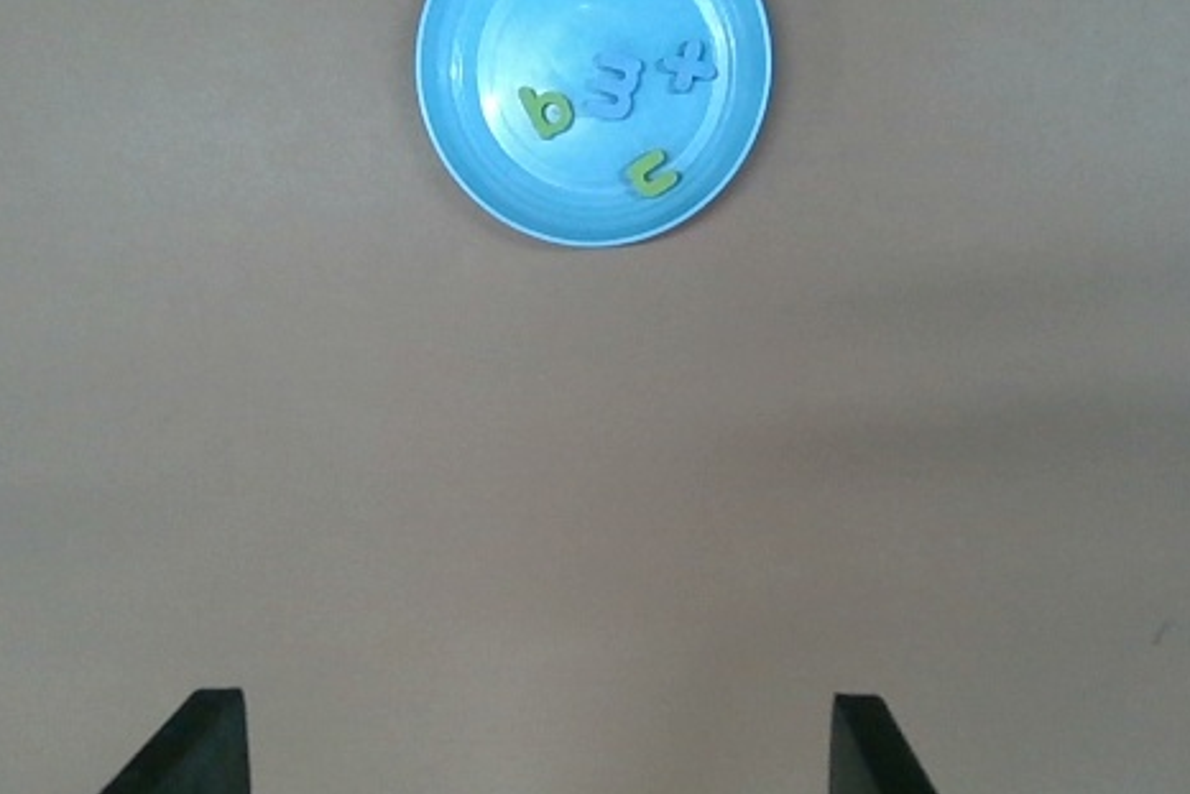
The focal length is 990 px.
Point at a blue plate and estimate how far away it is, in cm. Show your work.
Pixel: (596, 57)
Edges: (417, 63), (769, 63)
Size in pixels = 769 - 417 = 352 px
Real size ~ 19.8 cm
Distance from the camera = focal length * real size / size in pixels = 990 * 19.8 / 352 = 55.7 cm
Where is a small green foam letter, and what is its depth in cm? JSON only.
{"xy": [550, 111], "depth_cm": 57.6}
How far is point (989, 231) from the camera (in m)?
0.586
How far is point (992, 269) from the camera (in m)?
0.589
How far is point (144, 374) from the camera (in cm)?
62.3
